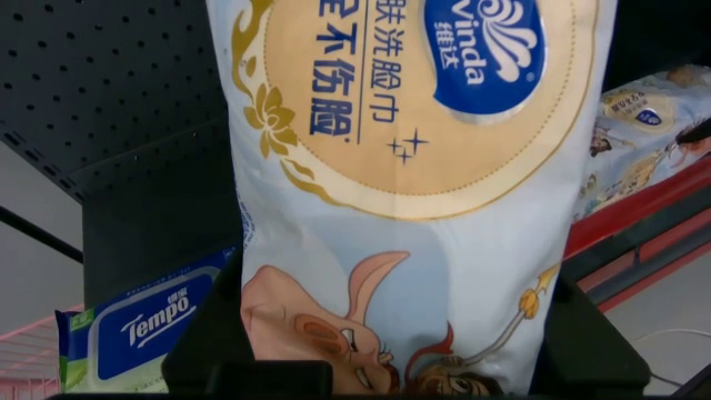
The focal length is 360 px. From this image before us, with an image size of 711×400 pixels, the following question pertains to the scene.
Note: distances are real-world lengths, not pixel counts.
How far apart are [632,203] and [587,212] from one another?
10.6 centimetres

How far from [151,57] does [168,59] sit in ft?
0.051

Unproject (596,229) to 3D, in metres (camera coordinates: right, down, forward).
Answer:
(0.262, 0.026, 0.391)

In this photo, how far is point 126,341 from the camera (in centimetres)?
29.1

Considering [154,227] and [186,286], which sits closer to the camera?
[186,286]

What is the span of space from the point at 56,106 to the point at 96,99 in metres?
0.037

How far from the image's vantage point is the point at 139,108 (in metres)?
0.417

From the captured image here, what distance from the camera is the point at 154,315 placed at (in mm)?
302

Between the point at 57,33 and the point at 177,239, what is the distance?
22.2 centimetres

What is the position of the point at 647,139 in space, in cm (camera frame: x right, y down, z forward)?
(24.5, -5.5, 30.2)

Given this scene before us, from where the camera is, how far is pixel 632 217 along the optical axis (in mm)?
410

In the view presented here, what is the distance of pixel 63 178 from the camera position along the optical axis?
0.440 metres

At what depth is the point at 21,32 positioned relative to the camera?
12.91 inches

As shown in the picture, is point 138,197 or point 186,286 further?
point 138,197

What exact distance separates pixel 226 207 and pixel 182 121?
0.121 metres

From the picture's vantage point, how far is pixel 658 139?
0.994 ft

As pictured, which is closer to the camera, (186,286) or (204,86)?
(186,286)

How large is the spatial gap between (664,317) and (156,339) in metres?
1.527

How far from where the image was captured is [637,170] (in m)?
0.317

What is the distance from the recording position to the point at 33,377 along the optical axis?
0.725 m

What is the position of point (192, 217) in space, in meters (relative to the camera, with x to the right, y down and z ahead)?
(-0.185, 0.014, 0.427)
